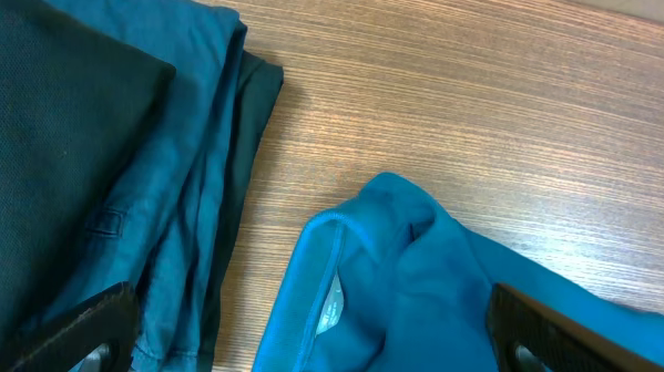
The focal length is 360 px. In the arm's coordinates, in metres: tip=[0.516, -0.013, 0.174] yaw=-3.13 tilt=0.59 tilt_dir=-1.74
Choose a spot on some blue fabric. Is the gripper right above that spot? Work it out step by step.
Blue fabric: pixel (419, 268)
Where the gripper would land: (284, 246)
Offset right in the image ≈ 0.095 m
Offset up in the image ≈ -0.013 m
Image right, in the arm's axes = (cos(yaw), sin(yaw)) = (cos(-3.13), sin(-3.13)) = (-1.000, -0.012)
Image up, in the arm's axes = (-sin(yaw), cos(yaw)) = (0.012, -1.000)
Move = offset right × image right + offset up × image up = 0.095 × (-1.000, -0.012) + (-0.013) × (0.012, -1.000) = (-0.095, 0.012) m
Goal = tip + move = (0.516, -0.013) + (-0.095, 0.012) = (0.421, -0.001) m
Length of the move = √((-0.095)² + 0.012²) = 0.096 m
Lined up (within 0.02 m)? 0.096 ≥ 0.02, so no
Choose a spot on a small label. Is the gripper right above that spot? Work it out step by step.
Small label: pixel (333, 306)
Where the gripper would land: (284, 246)
Offset right in the image ≈ 0.036 m
Offset up in the image ≈ -0.043 m
Image right, in the arm's axes = (cos(yaw), sin(yaw)) = (cos(-3.13), sin(-3.13)) = (-1.000, -0.012)
Image up, in the arm's axes = (-sin(yaw), cos(yaw)) = (0.012, -1.000)
Move = offset right × image right + offset up × image up = 0.036 × (-1.000, -0.012) + (-0.043) × (0.012, -1.000) = (-0.037, 0.043) m
Goal = tip + move = (0.516, -0.013) + (-0.037, 0.043) = (0.479, 0.030) m
Length of the move = √((-0.037)² + 0.043²) = 0.057 m
Lined up (within 0.02 m)? 0.057 ≥ 0.02, so no
